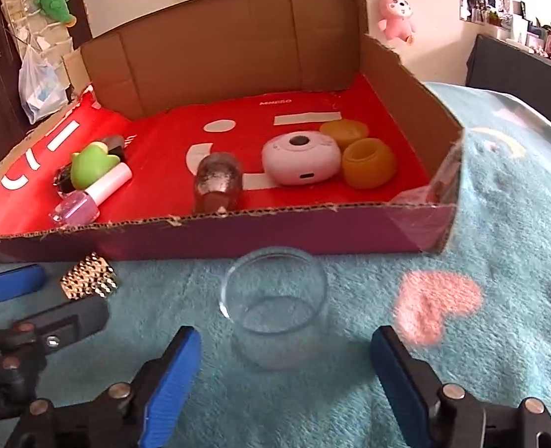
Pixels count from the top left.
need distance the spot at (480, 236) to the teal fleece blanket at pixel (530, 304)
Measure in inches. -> The actual distance between the spot at (480, 236) and the teal fleece blanket at pixel (530, 304) is close to 2 inches.
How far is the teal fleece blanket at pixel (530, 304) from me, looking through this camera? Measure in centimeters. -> The distance from the camera to the teal fleece blanket at pixel (530, 304) is 11 centimeters.
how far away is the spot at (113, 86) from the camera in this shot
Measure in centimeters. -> The distance between the lens and the spot at (113, 86) is 34 centimeters.
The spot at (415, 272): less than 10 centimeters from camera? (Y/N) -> N
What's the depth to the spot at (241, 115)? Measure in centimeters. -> The spot at (241, 115) lies at roughly 31 centimeters from the camera.
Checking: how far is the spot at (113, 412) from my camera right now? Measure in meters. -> Seen from the camera, the spot at (113, 412) lies at a depth of 0.06 meters.
